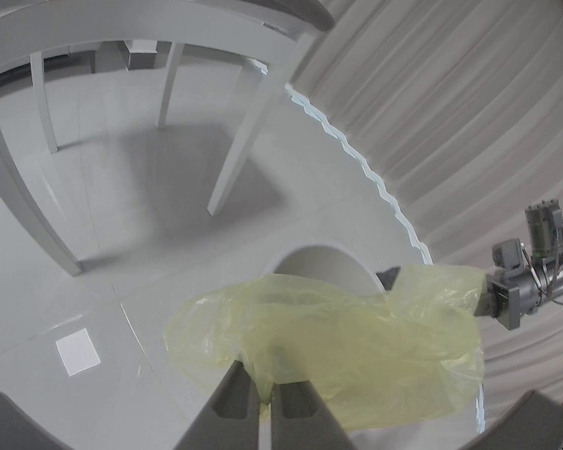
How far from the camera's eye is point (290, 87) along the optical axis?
1.49m

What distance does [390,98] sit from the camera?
1066 mm

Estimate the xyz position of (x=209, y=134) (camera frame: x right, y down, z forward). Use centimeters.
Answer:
(-24.9, -33.0, 63.5)

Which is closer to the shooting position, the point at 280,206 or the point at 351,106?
the point at 280,206

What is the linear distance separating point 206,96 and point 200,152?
1.462 ft

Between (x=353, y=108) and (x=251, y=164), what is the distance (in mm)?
1058

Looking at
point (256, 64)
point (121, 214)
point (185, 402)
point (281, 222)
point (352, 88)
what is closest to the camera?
point (185, 402)

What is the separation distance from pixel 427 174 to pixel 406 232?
39.6 centimetres

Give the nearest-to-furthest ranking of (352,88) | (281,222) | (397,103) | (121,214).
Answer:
(121,214)
(281,222)
(397,103)
(352,88)

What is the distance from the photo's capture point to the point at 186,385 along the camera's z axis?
0.25 meters

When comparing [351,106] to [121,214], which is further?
[351,106]

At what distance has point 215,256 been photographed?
16.36 inches

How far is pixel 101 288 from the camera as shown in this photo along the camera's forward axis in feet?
0.82

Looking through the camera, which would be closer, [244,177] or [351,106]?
[244,177]

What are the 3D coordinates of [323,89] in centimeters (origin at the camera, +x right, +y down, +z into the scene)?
(33.9, -103.7, 132.2)

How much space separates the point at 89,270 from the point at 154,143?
406 millimetres

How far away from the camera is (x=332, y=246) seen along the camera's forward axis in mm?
261

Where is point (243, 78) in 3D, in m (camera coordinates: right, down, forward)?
(-0.241, -1.039, 1.178)

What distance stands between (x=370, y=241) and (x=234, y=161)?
0.70m

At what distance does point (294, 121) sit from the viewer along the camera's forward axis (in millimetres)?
1120

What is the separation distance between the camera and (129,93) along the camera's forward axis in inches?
21.49

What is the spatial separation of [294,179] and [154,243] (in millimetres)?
545

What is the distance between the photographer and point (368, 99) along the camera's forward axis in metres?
1.18
